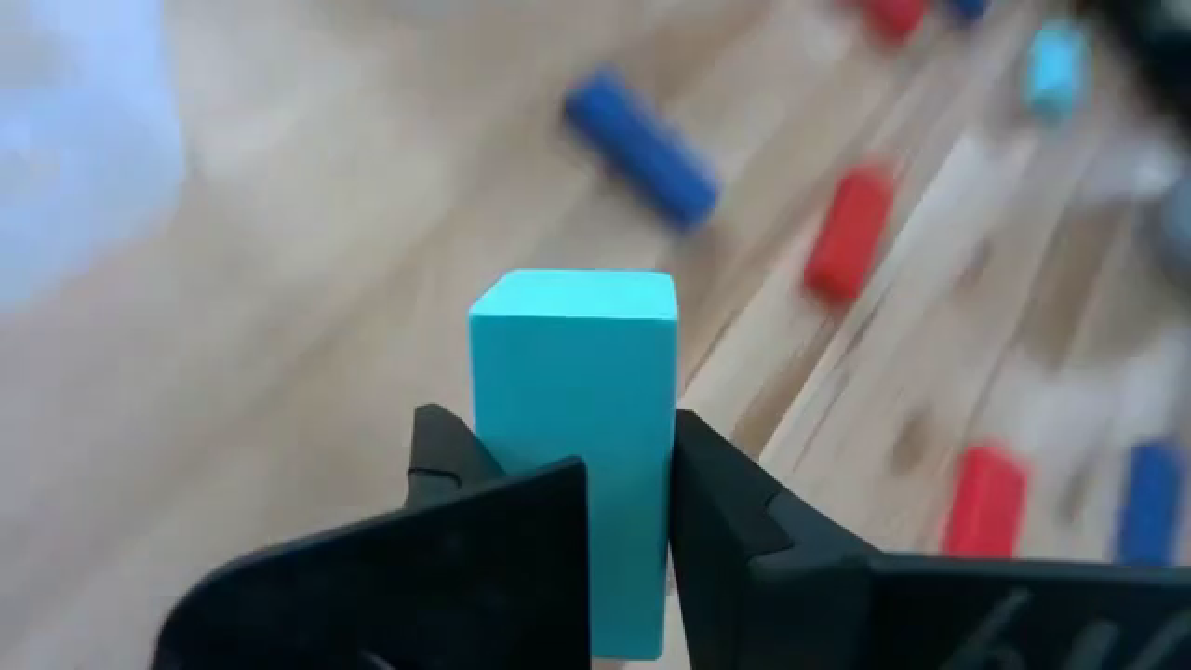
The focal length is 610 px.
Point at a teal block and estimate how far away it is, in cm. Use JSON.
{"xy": [1056, 62], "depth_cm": 39.4}
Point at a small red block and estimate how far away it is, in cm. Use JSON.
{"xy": [896, 30], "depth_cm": 35.0}
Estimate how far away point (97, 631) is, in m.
0.167
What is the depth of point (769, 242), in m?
0.288
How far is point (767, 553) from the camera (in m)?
0.063
